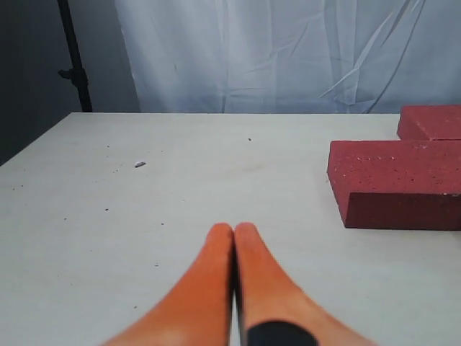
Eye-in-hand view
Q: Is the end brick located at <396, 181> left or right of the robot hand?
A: Right
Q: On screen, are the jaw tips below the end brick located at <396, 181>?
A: Yes
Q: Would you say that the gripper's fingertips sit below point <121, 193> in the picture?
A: Yes
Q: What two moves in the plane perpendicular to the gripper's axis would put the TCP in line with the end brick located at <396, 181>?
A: 17.8 cm right, 8.8 cm down
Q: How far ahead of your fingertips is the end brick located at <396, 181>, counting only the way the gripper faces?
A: 25.1 cm
